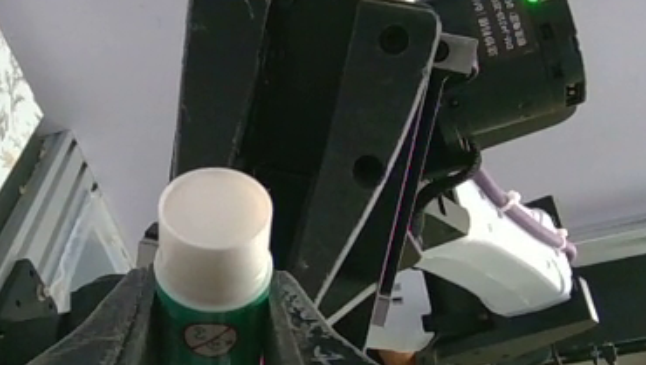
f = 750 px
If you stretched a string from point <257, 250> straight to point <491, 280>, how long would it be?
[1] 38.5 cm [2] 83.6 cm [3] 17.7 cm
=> 1
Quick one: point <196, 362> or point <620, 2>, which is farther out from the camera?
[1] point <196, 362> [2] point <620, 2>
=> 2
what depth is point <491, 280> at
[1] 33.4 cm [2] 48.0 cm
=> 2
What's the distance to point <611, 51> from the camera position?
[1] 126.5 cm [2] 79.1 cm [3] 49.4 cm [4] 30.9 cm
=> 2
